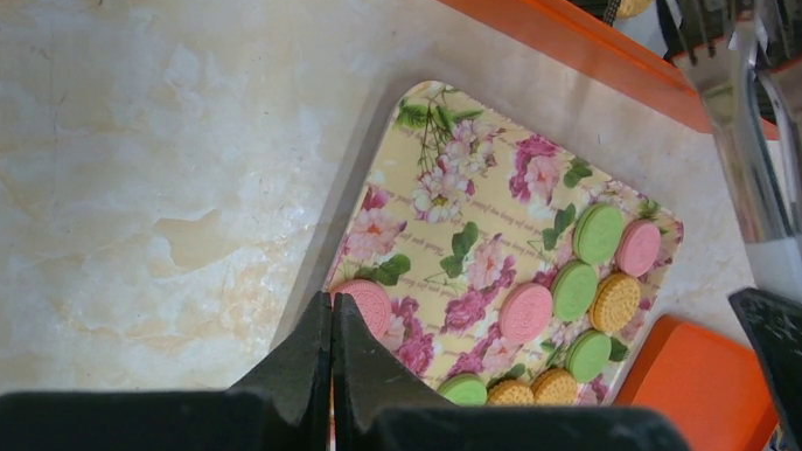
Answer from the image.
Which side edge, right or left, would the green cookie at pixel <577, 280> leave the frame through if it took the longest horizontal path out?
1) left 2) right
1) left
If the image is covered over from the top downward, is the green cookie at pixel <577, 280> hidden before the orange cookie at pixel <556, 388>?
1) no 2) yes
2) yes
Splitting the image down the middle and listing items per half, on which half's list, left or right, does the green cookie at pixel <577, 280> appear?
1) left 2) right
2) right
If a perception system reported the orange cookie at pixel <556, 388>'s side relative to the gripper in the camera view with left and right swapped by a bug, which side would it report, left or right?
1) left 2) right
1) left
